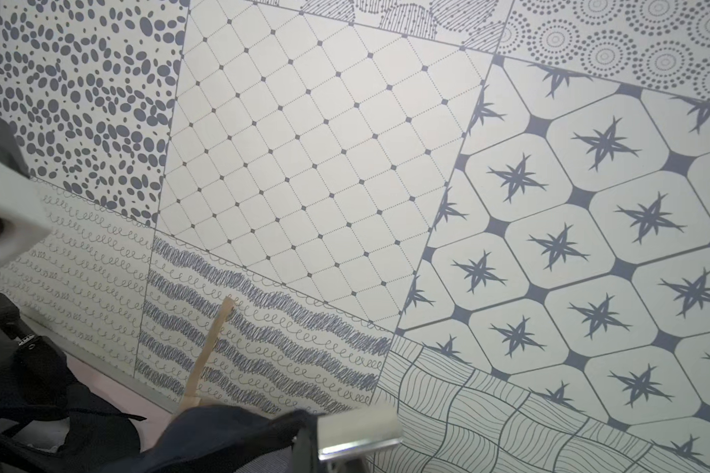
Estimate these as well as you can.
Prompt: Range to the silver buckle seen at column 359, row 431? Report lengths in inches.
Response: approx. 3.1 in

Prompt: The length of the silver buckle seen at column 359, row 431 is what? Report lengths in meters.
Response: approx. 0.019 m

